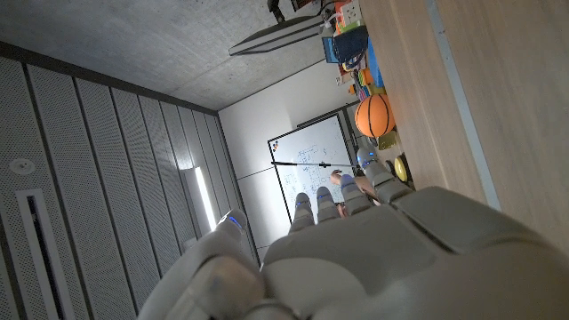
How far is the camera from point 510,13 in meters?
0.14

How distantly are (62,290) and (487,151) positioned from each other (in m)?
1.52

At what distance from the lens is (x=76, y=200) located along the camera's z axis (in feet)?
3.56

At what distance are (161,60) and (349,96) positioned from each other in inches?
68.84

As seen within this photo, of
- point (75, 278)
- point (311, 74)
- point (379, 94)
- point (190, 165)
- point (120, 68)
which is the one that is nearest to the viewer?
point (379, 94)

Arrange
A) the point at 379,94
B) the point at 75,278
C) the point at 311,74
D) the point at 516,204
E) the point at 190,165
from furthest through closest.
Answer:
the point at 311,74, the point at 190,165, the point at 75,278, the point at 379,94, the point at 516,204

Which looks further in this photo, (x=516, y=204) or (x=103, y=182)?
(x=103, y=182)

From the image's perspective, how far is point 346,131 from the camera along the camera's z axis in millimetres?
2058

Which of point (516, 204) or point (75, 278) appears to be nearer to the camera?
point (516, 204)

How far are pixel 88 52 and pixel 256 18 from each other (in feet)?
3.42

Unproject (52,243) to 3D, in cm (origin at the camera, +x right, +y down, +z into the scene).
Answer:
(-110.1, 31.9, 93.4)

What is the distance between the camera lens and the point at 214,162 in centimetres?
232.0

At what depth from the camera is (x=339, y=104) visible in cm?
217.3

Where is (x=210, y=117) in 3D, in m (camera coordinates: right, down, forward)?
(-0.939, -0.598, 2.462)

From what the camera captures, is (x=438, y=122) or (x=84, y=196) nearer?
(x=438, y=122)

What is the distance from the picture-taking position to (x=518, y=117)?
15.3 centimetres

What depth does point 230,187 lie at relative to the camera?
248.1 cm

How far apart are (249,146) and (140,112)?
119.9 centimetres

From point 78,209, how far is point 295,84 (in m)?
2.06

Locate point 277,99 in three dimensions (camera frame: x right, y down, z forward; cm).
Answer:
(-9.1, -78.2, 236.9)

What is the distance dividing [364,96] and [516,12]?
542mm

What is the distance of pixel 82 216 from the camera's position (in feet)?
3.57

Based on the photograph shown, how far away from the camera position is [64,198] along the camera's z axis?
1.04 m
